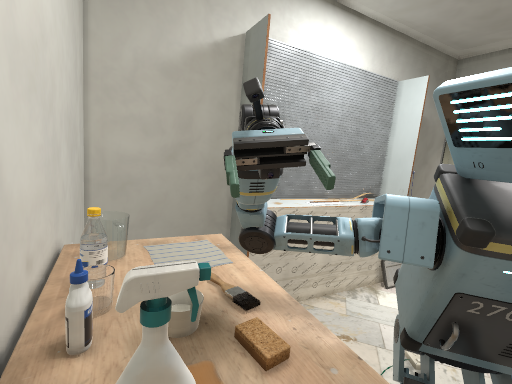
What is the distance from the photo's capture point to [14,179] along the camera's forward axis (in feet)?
1.74

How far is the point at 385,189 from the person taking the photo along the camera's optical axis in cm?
305.8

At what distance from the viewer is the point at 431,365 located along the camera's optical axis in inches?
30.67

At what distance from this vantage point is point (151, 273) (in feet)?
0.90

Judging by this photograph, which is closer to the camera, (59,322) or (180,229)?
(59,322)

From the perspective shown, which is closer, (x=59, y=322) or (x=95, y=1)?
(x=59, y=322)

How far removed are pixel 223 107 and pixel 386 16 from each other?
191.6cm

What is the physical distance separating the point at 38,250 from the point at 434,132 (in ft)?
13.51

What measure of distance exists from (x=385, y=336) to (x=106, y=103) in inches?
101.59

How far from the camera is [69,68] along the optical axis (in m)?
1.15

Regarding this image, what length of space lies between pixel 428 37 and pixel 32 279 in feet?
12.63

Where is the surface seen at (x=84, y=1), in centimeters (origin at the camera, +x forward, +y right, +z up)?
(157.4, -102.5, 113.9)

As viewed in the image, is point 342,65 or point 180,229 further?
point 342,65

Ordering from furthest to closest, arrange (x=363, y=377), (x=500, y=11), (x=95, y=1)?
1. (x=500, y=11)
2. (x=95, y=1)
3. (x=363, y=377)

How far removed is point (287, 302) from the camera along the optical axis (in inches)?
28.66

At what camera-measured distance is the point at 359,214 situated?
2.52 m

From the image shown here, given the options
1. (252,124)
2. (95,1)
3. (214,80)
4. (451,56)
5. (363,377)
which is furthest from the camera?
(451,56)

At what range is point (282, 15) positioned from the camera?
7.142 ft

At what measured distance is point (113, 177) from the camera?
5.930ft

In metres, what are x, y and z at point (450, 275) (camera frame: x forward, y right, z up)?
(0.544, 0.402, -0.173)

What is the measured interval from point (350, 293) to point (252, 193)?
2.44 meters

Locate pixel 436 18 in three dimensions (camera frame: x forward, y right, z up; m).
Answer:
(2.524, 1.731, 1.663)

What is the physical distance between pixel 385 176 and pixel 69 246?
3053 mm
